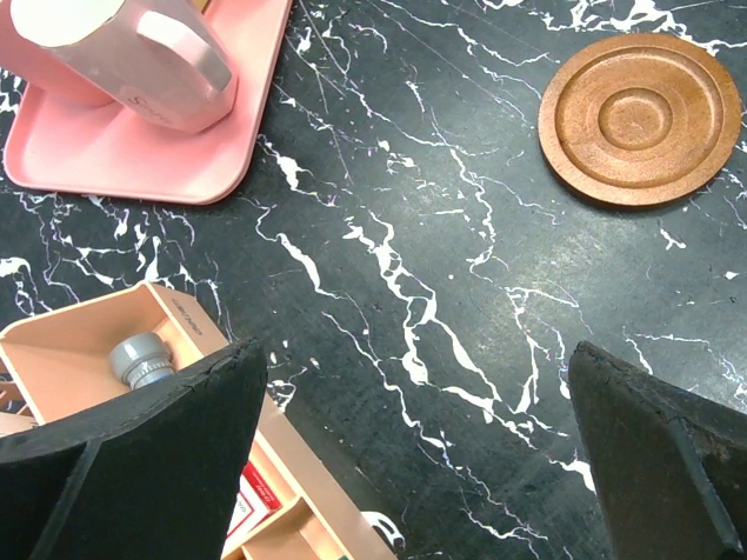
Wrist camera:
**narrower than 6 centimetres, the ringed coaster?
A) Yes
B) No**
B)

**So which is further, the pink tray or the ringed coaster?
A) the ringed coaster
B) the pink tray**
B)

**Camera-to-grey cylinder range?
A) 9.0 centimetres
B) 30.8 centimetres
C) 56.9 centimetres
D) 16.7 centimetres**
B)

